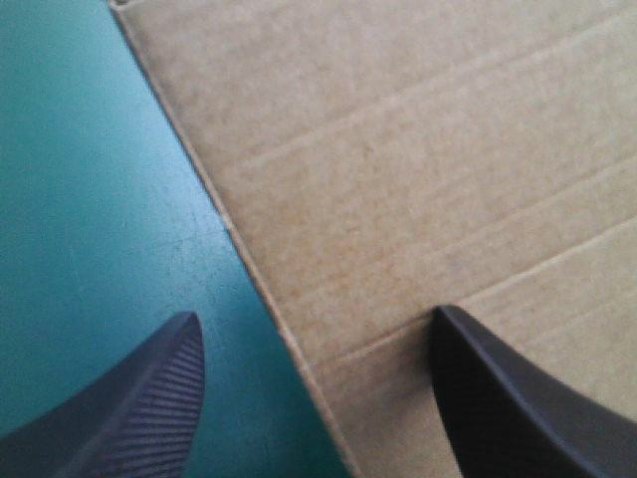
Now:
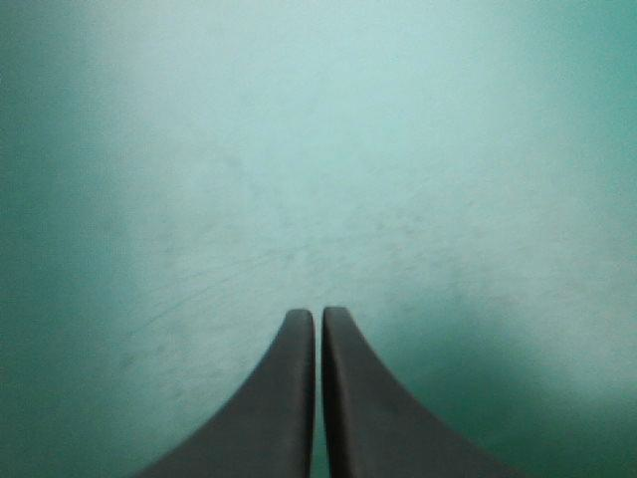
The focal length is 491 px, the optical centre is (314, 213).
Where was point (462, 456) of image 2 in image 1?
on the gripper
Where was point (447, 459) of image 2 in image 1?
on the gripper
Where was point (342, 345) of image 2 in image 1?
on the gripper
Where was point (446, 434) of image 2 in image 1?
on the gripper
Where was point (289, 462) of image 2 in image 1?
on the gripper
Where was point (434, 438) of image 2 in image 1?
on the gripper
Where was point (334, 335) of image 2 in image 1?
on the gripper
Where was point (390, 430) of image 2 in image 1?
on the gripper
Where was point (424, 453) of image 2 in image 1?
on the gripper
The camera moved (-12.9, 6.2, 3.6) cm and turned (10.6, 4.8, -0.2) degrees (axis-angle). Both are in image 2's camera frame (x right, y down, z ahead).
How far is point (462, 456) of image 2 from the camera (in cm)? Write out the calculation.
Same point in image 1: it moves with the camera, so can't triangulate
Depth ≈ 6.2 cm
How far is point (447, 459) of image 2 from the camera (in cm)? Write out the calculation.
Same point in image 1: it moves with the camera, so can't triangulate
Depth ≈ 6.1 cm
